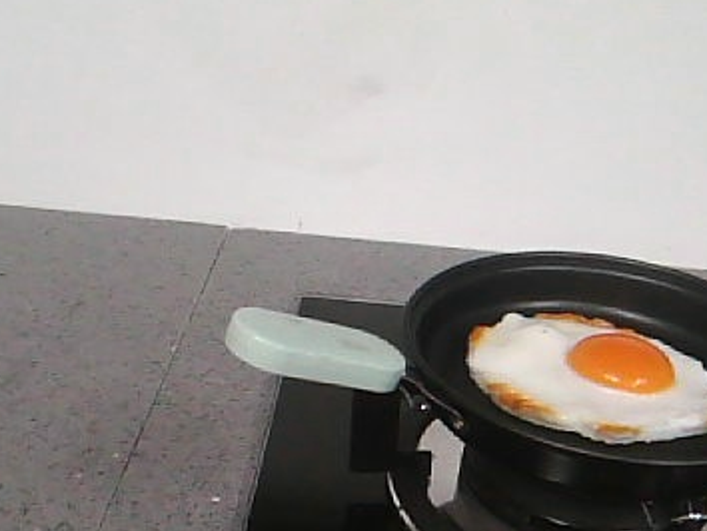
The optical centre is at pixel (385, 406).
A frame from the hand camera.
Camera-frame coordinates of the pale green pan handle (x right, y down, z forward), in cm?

(-3.0, -2.0, 31.5)

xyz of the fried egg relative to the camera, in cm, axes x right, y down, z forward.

(8.4, -1.1, 39.4)

